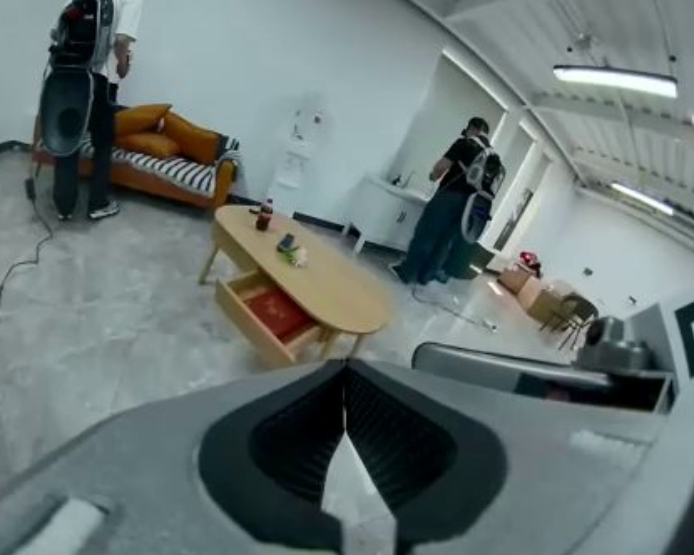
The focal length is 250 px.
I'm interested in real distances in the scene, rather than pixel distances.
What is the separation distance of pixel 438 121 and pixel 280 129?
1.964 m

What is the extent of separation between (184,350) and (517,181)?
16.420ft

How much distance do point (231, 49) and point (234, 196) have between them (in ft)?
4.769

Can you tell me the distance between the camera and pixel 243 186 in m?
2.388

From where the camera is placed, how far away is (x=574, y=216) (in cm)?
418.3

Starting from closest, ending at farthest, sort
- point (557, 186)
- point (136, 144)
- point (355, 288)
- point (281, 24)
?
1. point (355, 288)
2. point (136, 144)
3. point (281, 24)
4. point (557, 186)

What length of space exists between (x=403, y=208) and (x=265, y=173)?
1512mm

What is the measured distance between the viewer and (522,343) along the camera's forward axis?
7.982ft

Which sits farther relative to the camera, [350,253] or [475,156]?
[350,253]

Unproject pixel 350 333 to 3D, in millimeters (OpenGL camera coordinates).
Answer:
(11, -189, -850)

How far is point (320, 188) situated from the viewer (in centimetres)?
265.8

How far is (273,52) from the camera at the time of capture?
5.640ft

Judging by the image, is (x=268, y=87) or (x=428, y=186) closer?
(x=268, y=87)

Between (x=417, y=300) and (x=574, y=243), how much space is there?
4.588m

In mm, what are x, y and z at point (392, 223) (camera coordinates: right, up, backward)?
(492, 585, -2660)

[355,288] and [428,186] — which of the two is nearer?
[355,288]

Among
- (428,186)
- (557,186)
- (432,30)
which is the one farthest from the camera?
(557,186)

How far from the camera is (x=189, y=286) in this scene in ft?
4.199

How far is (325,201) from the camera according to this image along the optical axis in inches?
109.10

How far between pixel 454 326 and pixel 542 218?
3964mm

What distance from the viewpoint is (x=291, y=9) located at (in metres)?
1.505

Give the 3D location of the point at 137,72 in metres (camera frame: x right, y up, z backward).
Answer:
(-1.937, 1.774, -1.424)

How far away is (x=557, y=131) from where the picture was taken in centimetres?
300.5
